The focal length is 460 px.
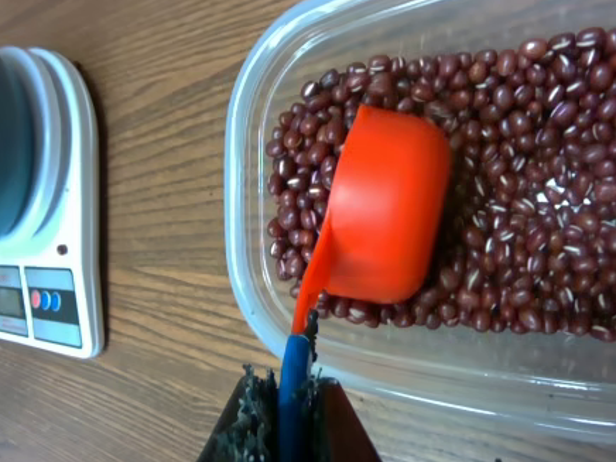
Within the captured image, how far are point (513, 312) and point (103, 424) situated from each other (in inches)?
11.44

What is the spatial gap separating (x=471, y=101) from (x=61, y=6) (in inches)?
13.65

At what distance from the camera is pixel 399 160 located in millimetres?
130

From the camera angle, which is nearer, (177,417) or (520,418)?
(520,418)

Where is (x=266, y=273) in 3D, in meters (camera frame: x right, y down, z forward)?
(-0.014, 0.014, 0.150)

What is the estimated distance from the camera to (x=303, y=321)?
0.354 feet

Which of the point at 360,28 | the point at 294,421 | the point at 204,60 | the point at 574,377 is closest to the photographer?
the point at 294,421

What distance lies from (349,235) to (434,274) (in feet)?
0.126

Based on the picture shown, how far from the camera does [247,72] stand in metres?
0.146

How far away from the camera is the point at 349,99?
0.154 metres

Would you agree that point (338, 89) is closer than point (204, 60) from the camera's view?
Yes

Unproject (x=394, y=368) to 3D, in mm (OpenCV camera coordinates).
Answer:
(37, 59, 198)

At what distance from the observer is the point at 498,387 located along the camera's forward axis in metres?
0.174

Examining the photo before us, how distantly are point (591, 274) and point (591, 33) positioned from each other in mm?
70

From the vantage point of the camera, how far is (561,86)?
0.458 ft

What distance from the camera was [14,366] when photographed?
1.276 ft

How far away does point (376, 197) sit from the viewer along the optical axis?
0.131 metres

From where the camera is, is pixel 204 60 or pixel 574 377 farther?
pixel 204 60

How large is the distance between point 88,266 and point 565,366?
0.275 meters

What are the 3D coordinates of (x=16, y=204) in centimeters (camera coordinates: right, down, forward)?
(-18.5, -1.7, 28.7)

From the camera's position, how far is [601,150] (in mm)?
139

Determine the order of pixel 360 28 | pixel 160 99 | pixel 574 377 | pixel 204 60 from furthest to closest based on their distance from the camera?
pixel 160 99 → pixel 204 60 → pixel 574 377 → pixel 360 28

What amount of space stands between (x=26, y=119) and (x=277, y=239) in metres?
0.222
